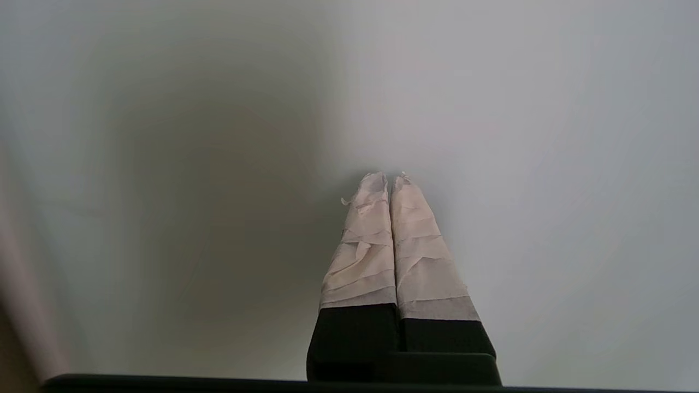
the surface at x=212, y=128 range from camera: 18.9 cm.
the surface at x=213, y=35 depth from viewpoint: 16.8 cm.
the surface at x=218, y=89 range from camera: 18.2 cm.
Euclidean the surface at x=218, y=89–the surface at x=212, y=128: 2.0 cm.
